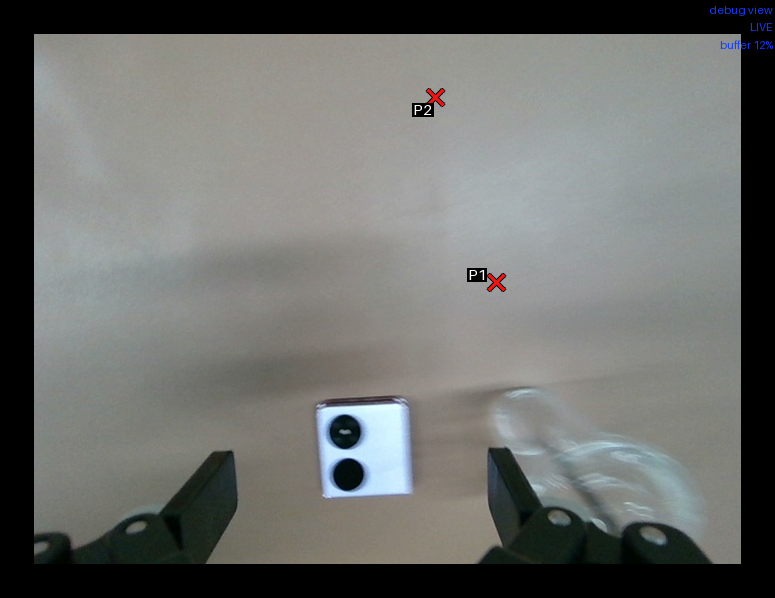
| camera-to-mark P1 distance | 36cm |
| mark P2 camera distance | 34cm |
